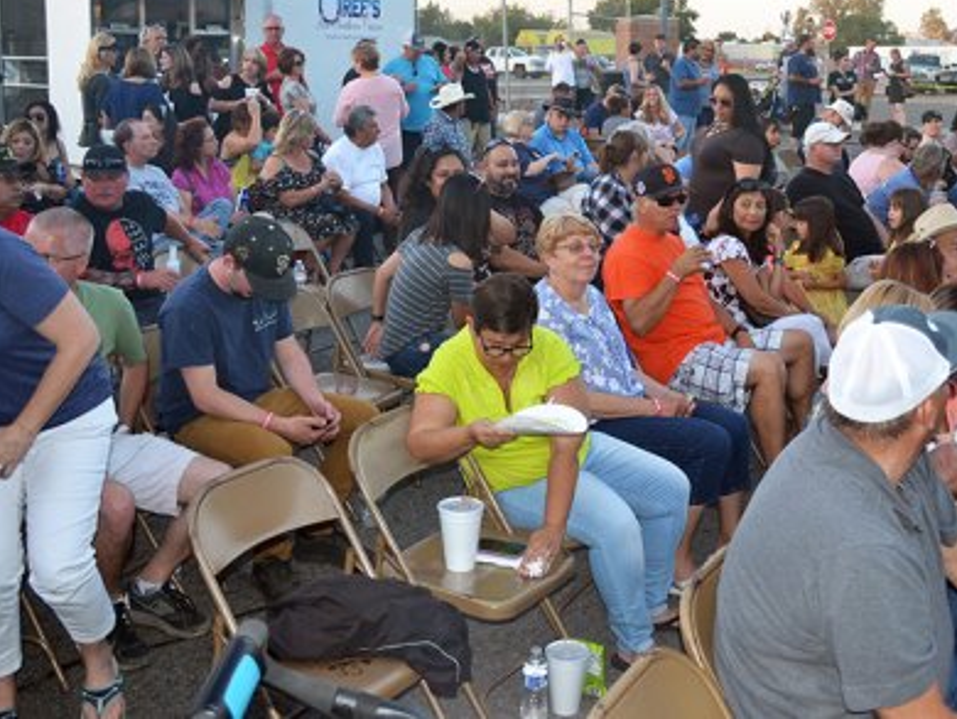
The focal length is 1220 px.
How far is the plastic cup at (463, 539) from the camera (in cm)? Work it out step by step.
Endpoints: (460, 495), (460, 573)
Real span ≈ 22.8 cm
Span in pixels = 573 − 495 = 78 px
Distance = focal length × real span ÷ span in pixels = 1220 × 22.8 ÷ 78 = 356.6 cm
